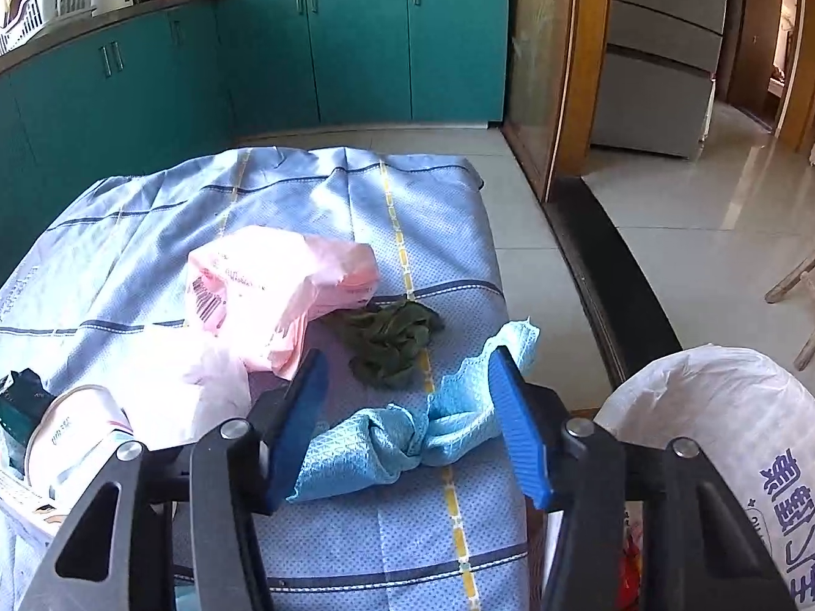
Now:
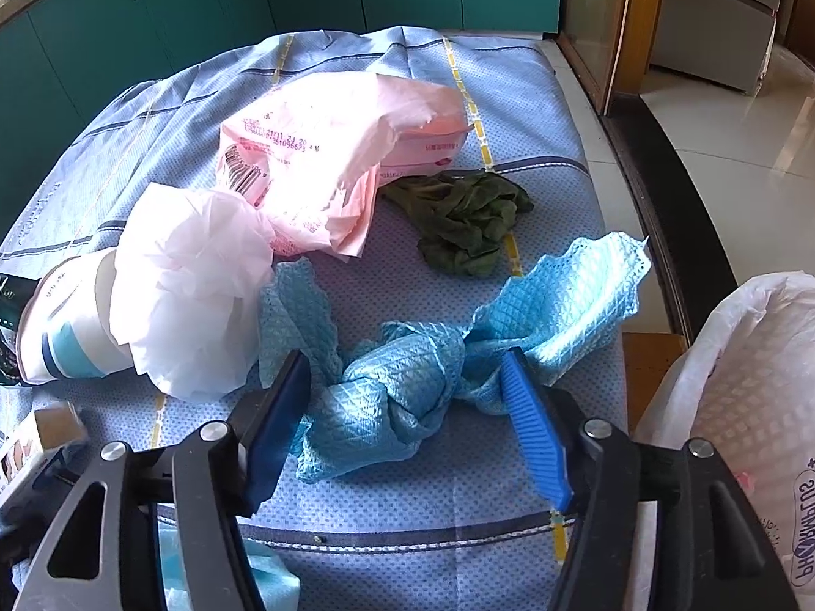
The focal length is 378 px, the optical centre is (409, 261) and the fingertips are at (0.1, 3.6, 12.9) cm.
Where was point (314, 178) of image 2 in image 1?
[260, 314]
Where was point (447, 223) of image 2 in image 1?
[371, 346]
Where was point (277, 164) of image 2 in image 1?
[234, 296]
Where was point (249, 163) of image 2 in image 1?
[212, 291]
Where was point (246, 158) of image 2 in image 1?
[209, 287]
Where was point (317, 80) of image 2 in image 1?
[262, 234]
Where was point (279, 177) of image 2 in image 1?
[234, 308]
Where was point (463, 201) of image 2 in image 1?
[384, 328]
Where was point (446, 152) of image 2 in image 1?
[362, 295]
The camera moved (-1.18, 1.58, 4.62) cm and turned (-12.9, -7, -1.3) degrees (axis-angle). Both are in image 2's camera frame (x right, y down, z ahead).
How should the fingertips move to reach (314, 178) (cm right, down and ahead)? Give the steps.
Same point in image 1: (260, 314)
Lens distortion: too large to triangulate
Depth ≈ 14.4 cm
Right of the camera ≈ -3.8 cm
Down from the camera ≈ -3.3 cm
From the fingertips = (right, down, depth) - fingertips = (-3.8, -3.3, 14.4) - (0.1, 3.6, 12.9) = (-3.9, -6.9, 1.5) cm
Between the fingers? no
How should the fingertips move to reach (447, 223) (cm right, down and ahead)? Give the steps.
Same point in image 1: (371, 346)
Lens distortion: too large to triangulate
Depth ≈ 15.0 cm
Right of the camera = (x - centre x) * depth / focal length = (447 - 409) * 15.0 / 378 = 1.5 cm
Down from the camera = (y - centre y) * depth / focal length = (223 - 261) * 15.0 / 378 = -1.5 cm
From the fingertips = (right, down, depth) - fingertips = (1.5, -1.5, 15.0) - (0.1, 3.6, 12.9) = (1.4, -5.1, 2.1) cm
Between the fingers? no
